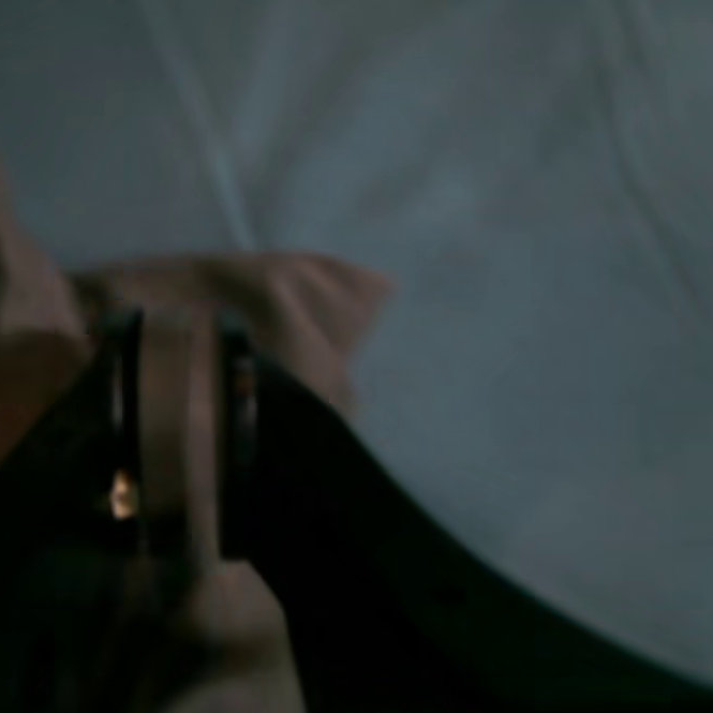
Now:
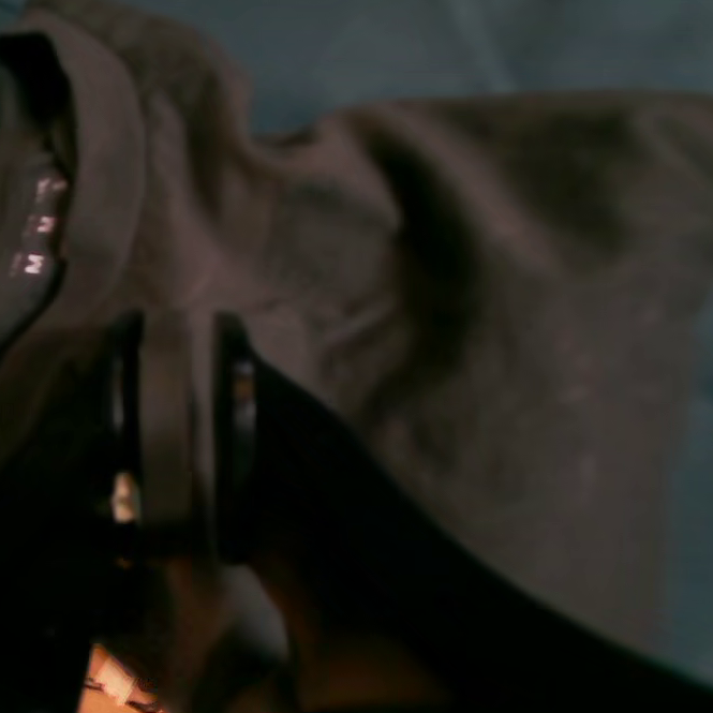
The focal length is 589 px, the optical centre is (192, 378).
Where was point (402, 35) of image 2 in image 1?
[170, 186]
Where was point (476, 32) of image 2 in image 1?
[226, 189]
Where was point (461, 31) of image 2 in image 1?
[215, 187]
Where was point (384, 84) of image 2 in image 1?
[156, 226]
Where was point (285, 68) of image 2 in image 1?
[77, 205]
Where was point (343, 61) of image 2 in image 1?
[124, 204]
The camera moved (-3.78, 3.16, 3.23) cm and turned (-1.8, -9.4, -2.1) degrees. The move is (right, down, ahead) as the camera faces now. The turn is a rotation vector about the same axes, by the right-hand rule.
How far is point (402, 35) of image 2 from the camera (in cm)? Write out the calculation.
In image 1: (170, 186)
Lens distortion: small
With the camera's turn undone = (170, 186) rotated by (1.8, 9.4, 2.1) degrees = (275, 165)
Disparity in y = 165 - 35 = 130 px
Pixels from centre = 165 - 378 = -213 px
Depth = (focal length * move down - pixels from centre * move ahead) / disparity = (589 * 3.16 - (-213) * 3.23) / 130 = (1861.24 - (-687.99)) / 130 = 2549.23 / 130 = 19.6 cm
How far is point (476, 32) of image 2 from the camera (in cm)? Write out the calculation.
In image 1: (226, 189)
Lens distortion: small
With the camera's turn undone = (226, 189) rotated by (1.8, 9.4, 2.1) degrees = (333, 167)
Disparity in x = 333 - 476 = -143 px
Pixels from centre = 333 - 192 = 141 px
Depth = (focal length * move right - pixels from centre * move ahead) / disparity = (589 * (-3.78) - 141 * 3.23) / (-143) = (-2226.42 - 455.43) / (-143) = -2681.85 / (-143) = 18.8 cm
